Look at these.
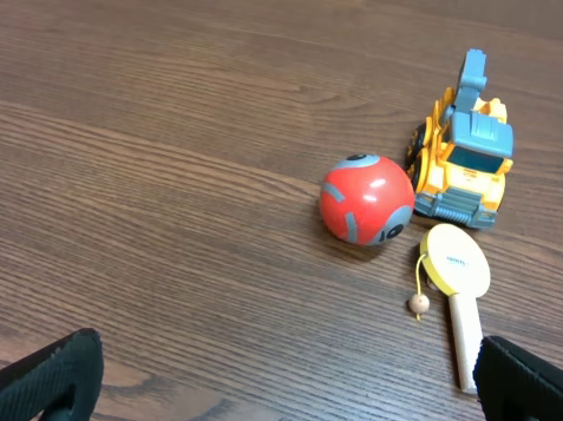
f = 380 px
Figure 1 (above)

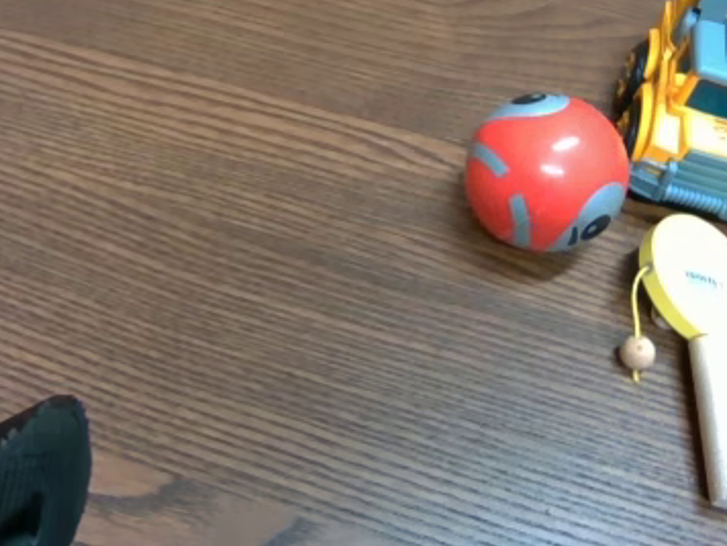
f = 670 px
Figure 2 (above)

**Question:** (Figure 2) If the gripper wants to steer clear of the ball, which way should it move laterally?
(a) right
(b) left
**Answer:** b

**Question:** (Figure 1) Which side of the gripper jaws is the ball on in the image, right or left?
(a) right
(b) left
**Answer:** a

